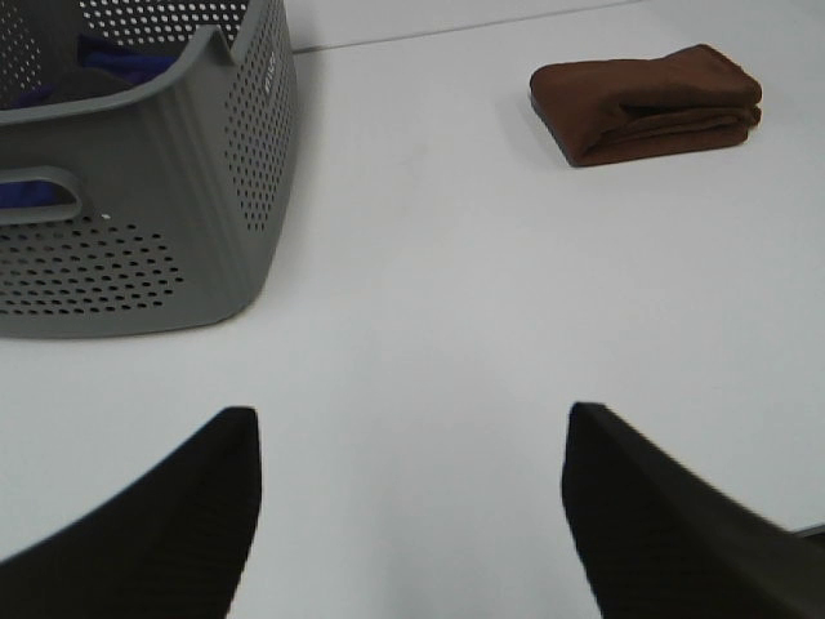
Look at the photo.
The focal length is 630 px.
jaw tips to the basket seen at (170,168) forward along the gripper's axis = 227 mm
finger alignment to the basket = 119 mm left, 10 mm up
